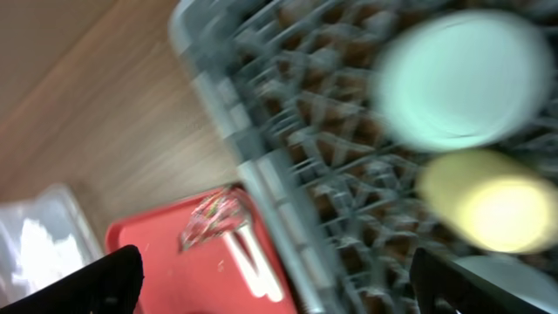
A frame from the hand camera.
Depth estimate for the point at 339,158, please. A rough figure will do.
13 in
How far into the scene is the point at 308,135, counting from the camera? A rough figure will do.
13 in
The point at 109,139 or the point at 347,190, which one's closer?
the point at 347,190
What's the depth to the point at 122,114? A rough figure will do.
17 in
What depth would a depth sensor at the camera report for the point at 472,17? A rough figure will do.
8 in
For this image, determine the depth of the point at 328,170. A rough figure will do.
13 in
